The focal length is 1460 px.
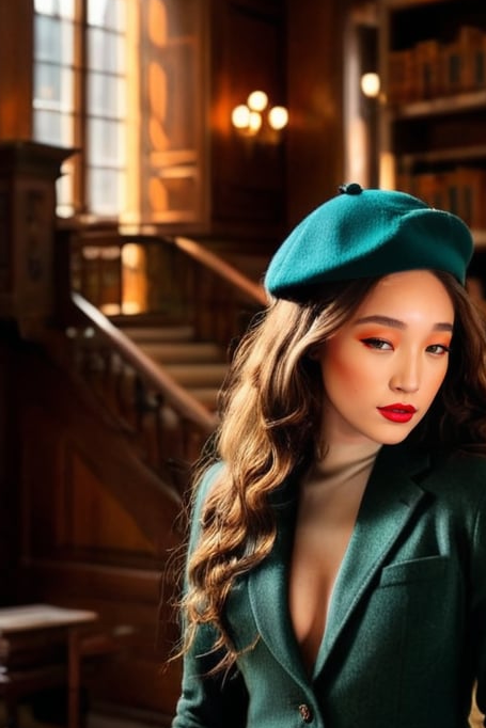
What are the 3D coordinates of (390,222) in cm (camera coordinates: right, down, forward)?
(17, -16, 168)

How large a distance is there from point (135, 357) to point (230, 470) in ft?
15.9

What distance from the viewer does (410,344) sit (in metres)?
1.71

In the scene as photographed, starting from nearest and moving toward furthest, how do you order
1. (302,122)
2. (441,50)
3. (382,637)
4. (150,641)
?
(382,637) < (150,641) < (441,50) < (302,122)

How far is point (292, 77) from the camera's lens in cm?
998

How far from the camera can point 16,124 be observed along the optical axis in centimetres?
833

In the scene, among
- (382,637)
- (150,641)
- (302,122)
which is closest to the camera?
(382,637)

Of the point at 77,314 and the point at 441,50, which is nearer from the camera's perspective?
the point at 77,314

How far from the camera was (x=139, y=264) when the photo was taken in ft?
30.5

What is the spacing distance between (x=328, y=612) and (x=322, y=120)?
27.4 ft

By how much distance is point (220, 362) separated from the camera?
345 inches

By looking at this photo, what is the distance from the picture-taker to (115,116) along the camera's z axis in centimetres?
958

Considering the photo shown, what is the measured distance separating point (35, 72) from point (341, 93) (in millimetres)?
2132

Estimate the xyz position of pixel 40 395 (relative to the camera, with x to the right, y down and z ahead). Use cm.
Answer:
(-101, 16, 729)

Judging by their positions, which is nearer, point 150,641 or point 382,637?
point 382,637

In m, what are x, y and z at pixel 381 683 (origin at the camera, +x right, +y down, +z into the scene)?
(0.16, 0.36, 1.63)

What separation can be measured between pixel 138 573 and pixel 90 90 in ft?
12.8

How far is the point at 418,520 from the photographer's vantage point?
5.51ft

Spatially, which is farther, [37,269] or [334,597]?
[37,269]

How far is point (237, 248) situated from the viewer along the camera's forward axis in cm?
961

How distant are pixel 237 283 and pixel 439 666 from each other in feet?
22.6

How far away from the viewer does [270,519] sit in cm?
180

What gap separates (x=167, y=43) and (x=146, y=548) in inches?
165
